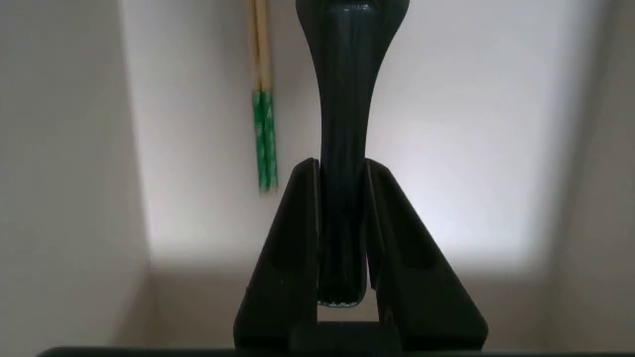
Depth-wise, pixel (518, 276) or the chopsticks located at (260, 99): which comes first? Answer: The nearer one is the chopsticks located at (260, 99).
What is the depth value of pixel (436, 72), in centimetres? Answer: Approximately 23.0 cm.
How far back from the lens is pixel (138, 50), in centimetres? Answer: I'd say 22.4 cm.
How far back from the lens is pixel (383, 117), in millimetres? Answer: It's about 240 mm away.
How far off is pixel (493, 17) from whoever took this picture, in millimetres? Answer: Maybe 218 mm.
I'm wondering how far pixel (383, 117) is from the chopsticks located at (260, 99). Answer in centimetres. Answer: My estimate is 9.2 cm.
